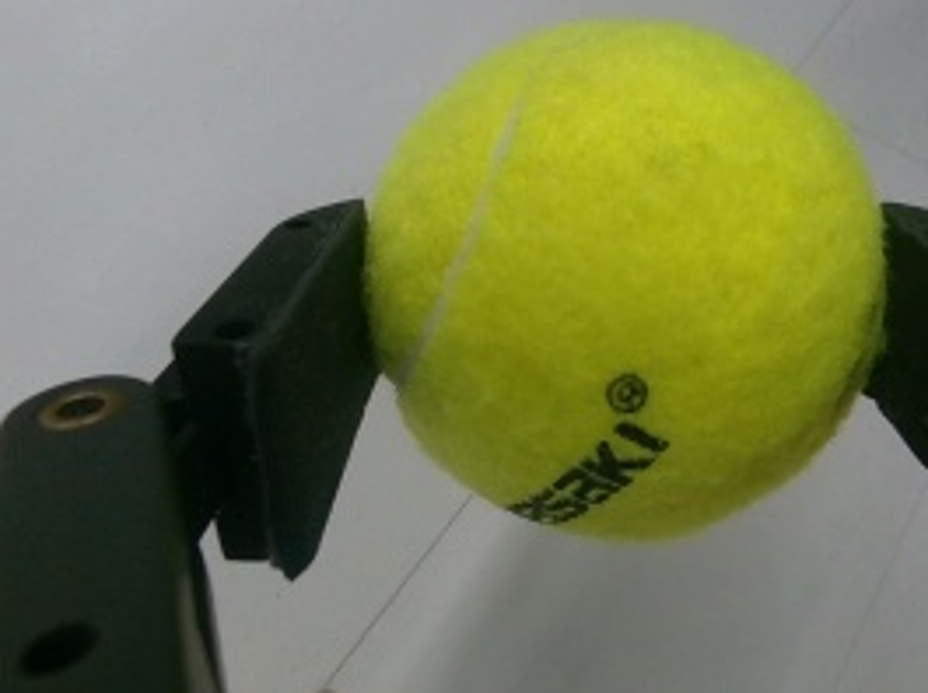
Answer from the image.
Operator: Any idea how wide the tennis ball at column 625, row 267 is? Give it in cm. Number only.
Robot: 6.5
Operator: Need depth of the tennis ball at column 625, row 267 from the camera. Give it in cm. Number only.
Robot: 8.1
